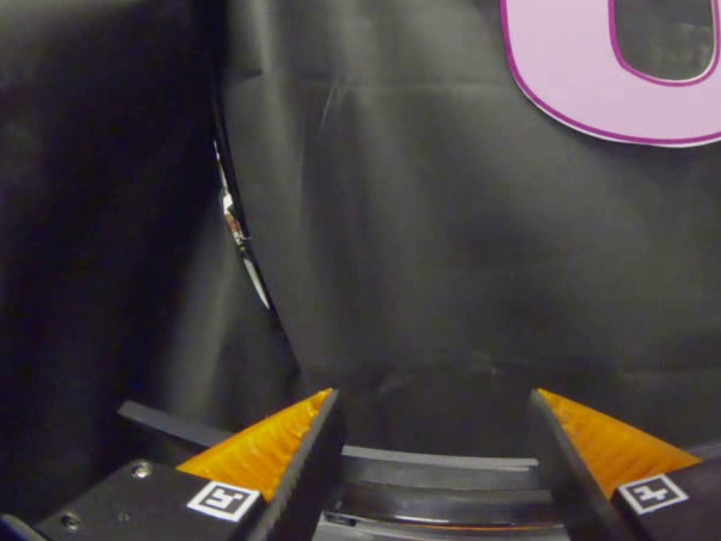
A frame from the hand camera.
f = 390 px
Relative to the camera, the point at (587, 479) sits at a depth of 0.074 metres.
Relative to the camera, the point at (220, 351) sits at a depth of 0.374 metres.
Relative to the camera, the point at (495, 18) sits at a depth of 0.223 metres.
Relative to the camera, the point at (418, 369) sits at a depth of 0.395 metres.
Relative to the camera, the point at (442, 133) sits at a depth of 0.287 metres.
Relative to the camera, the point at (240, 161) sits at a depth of 0.322 metres.
